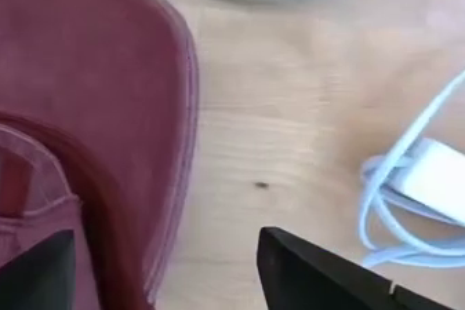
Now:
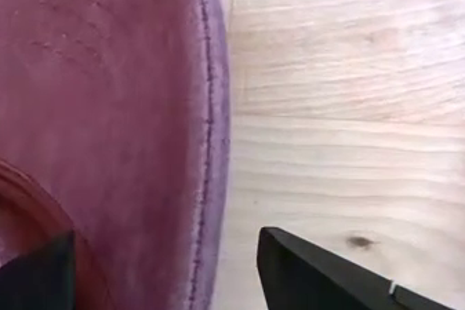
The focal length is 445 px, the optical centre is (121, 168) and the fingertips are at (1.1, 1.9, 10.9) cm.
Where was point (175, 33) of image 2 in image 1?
[170, 65]
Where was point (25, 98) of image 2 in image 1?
[76, 93]
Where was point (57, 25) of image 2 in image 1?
[100, 54]
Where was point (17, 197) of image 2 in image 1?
[69, 153]
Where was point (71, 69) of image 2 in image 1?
[107, 79]
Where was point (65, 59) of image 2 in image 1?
[104, 74]
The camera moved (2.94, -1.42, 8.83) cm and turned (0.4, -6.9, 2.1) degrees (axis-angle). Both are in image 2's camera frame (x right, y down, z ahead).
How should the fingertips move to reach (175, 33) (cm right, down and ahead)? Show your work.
Match in image 1: (170, 65)
Lens distortion: small
Without the rotation = (170, 65) rotated by (-0.4, 6.9, -2.1) degrees = (221, 63)
Shift in x = 221 - 175 = 46 px
Pixels from centre = 221 - 121 = 100 px
Depth = (focal length * move right - pixels from centre * move ahead) / shift = (445 * 2.94 - 100 * 8.83) / 46 = (1308.3 - 883) / 46 = 425.3 / 46 = 9.2 cm
Right of the camera = (x - centre x) * depth / focal length = (175 - 121) * 9.2 / 445 = 1.1 cm
Down from the camera = (y - centre y) * depth / focal length = (33 - 168) * 9.2 / 445 = -2.8 cm
From the fingertips = (right, down, depth) - fingertips = (1.1, -2.8, 9.2) - (1.1, 1.9, 10.9) = (0.0, -4.7, -1.7) cm
Is that point where the fingertips would close? no
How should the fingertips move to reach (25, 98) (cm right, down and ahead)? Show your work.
Match in image 1: (76, 93)
Lens distortion: small
Without the rotation = (76, 93) rotated by (-0.4, 6.9, -2.1) degrees = (127, 97)
Shift in x = 127 - 25 = 102 px
Pixels from centre = 127 - 121 = 6 px
Depth = (focal length * move right - pixels from centre * move ahead) / shift = (445 * 2.94 - 6 * 8.83) / 102 = (1308.3 - 52.98) / 102 = 1255.32 / 102 = 12.3 cm
Right of the camera = (x - centre x) * depth / focal length = (25 - 121) * 12.3 / 445 = -2.7 cm
Down from the camera = (y - centre y) * depth / focal length = (98 - 168) * 12.3 / 445 = -1.9 cm
From the fingertips = (right, down, depth) - fingertips = (-2.7, -1.9, 12.3) - (1.1, 1.9, 10.9) = (-3.8, -3.8, 1.4) cm
Is that point where the fingertips would close? no
